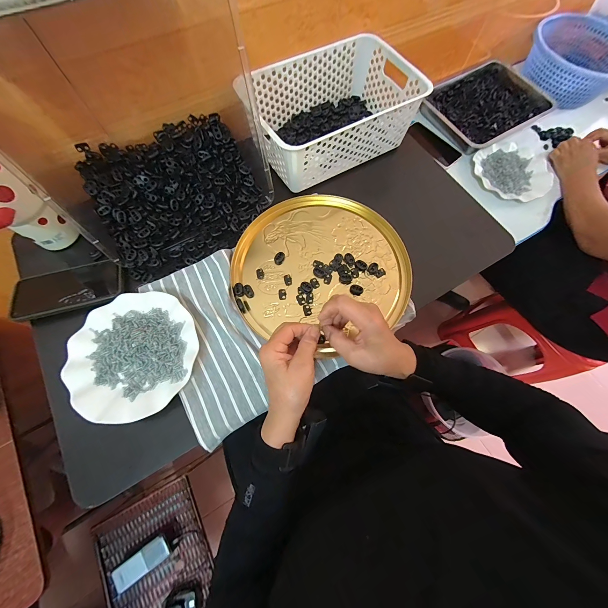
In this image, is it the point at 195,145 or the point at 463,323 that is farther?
the point at 463,323

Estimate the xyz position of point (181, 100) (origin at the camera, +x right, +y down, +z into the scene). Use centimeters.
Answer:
(-20.6, -34.3, 44.0)

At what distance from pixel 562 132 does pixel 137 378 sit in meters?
1.185

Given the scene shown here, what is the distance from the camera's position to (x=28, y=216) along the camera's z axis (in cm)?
39.5

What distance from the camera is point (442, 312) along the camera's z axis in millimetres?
1233

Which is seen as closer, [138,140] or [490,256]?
[138,140]

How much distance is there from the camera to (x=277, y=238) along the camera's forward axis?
47.2 centimetres

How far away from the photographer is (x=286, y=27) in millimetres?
441

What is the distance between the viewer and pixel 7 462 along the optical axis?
1.732 ft

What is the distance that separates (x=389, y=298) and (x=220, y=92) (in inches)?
18.06

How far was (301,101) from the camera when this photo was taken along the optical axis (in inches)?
21.85

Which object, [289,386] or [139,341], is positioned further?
[139,341]

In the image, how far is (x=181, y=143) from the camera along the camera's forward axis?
0.459m

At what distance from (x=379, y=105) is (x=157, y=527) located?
116.5cm

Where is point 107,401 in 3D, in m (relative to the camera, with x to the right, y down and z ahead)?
(-0.274, 0.136, 0.363)

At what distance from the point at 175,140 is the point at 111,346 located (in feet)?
1.187

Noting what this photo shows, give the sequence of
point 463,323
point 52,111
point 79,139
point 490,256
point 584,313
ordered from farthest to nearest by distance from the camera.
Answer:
point 463,323 > point 584,313 > point 490,256 > point 79,139 > point 52,111

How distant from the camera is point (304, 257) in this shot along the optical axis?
457 millimetres

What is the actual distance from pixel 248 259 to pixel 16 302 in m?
0.377

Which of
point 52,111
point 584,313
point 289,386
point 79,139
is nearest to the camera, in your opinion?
point 289,386

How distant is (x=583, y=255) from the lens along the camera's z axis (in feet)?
1.930

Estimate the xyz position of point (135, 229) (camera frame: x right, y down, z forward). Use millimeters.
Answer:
(-283, -125, 438)

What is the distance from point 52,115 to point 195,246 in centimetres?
26.0
